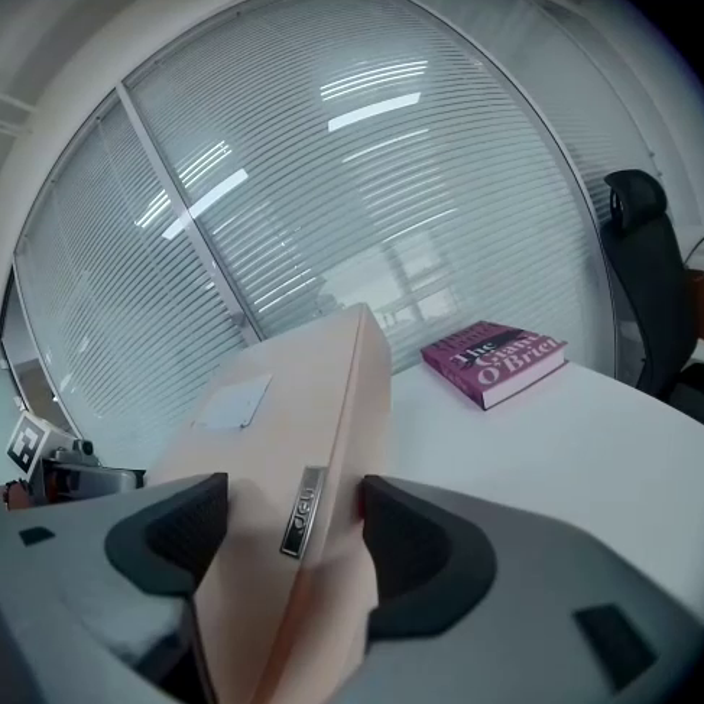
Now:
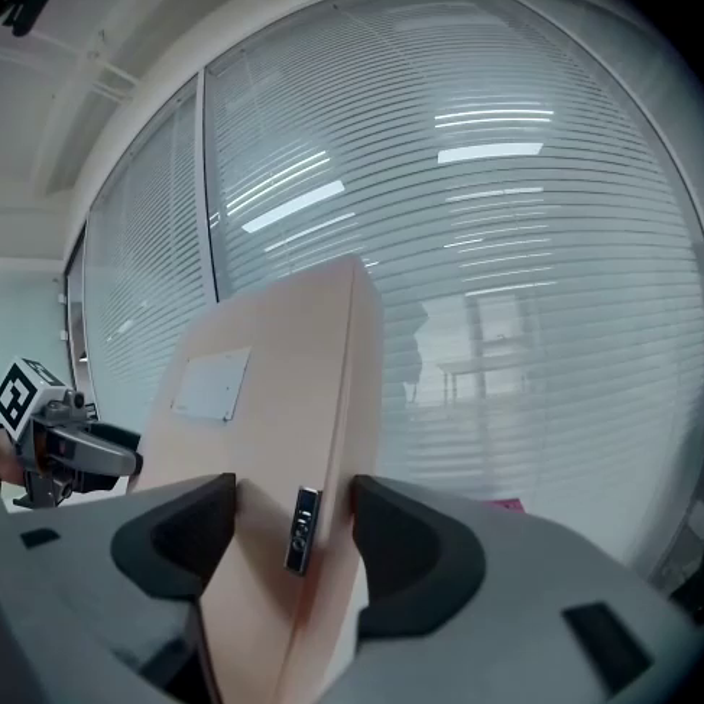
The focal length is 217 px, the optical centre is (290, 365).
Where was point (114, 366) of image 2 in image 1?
[100, 390]
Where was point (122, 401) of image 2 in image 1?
[121, 421]
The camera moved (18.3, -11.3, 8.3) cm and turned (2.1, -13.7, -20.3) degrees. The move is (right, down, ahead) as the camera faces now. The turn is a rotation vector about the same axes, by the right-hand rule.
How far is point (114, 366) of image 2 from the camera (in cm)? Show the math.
Same point in image 1: (100, 390)
Lens distortion: too large to triangulate
Depth by eye ≈ 77.8 cm
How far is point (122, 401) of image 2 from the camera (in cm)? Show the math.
Same point in image 1: (121, 421)
Lens distortion: too large to triangulate
Depth by eye ≈ 77.6 cm
